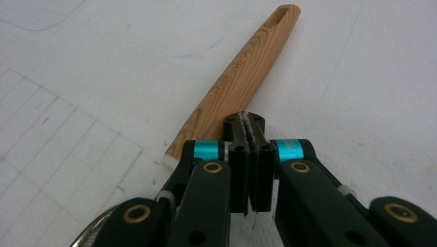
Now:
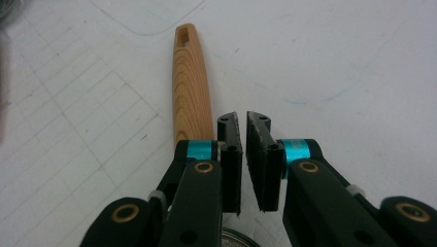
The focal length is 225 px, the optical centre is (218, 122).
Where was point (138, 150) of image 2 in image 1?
[40, 133]
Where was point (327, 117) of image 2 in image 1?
[210, 62]
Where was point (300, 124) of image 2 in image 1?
[188, 73]
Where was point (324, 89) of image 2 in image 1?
[206, 40]
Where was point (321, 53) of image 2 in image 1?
[202, 12]
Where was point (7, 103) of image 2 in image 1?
out of view
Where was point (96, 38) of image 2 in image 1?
out of view
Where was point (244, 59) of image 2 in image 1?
[136, 31]
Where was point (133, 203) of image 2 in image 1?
on the gripper
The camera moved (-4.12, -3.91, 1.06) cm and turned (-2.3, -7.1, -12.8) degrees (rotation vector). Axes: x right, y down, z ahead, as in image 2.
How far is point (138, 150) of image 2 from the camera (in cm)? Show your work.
Same point in image 1: (40, 133)
Lens distortion: small
Without the rotation = (40, 133) rotated by (2.3, 7.1, 12.8) degrees = (84, 90)
Disparity in y = 90 - 150 = -60 px
Pixels from centre = 90 - 122 = -32 px
Depth = (focal length · move down - pixels from centre · move ahead) / disparity = (225 · (-3.91) - (-32) · 1.06) / (-60) = (-879.75 - (-33.92)) / (-60) = -845.83 / (-60) = 14.1 cm
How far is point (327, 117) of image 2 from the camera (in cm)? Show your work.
Same point in image 1: (210, 62)
Lens distortion: small
Without the rotation = (210, 62) rotated by (2.3, 7.1, 12.8) degrees = (253, 55)
Disparity in x = 253 - 327 = -74 px
Pixels from centre = 253 - 218 = 35 px
Depth = (focal length · move right - pixels from centre · move ahead) / disparity = (225 · (-4.12) - 35 · 1.06) / (-74) = (-927 - 37.1) / (-74) = -964.1 / (-74) = 13.0 cm
